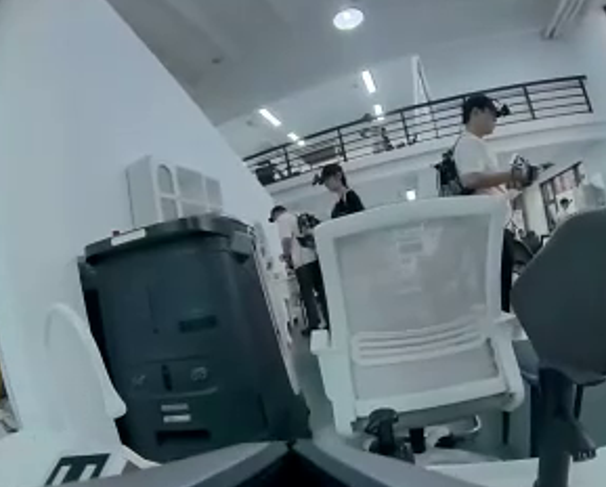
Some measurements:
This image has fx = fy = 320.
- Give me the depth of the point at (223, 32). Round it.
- Measured from the camera, the point at (223, 32) is 500 cm away.
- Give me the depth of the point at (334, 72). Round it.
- Measured from the camera, the point at (334, 72) is 577 cm away.
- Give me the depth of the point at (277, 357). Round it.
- Measured from the camera, the point at (277, 357) is 110 cm away.
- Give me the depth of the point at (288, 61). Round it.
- Measured from the camera, the point at (288, 61) is 567 cm away.
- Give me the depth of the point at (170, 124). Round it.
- Measured from the camera, the point at (170, 124) is 284 cm away.
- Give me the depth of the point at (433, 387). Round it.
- Measured from the camera, the point at (433, 387) is 67 cm away.
